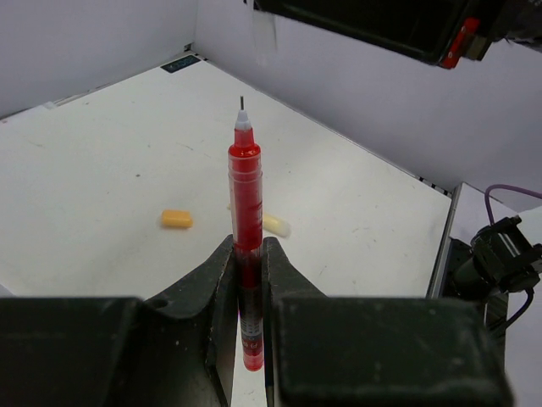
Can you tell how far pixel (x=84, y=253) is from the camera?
Close to 42.6 cm.
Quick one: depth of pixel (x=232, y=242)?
Around 13.2 cm.
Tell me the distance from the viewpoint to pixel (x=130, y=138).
58.0 cm.
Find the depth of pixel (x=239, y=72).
About 84.7 cm from the camera.
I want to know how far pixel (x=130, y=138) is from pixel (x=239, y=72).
They're about 38.7 cm apart.
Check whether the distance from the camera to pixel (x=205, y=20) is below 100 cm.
Yep.
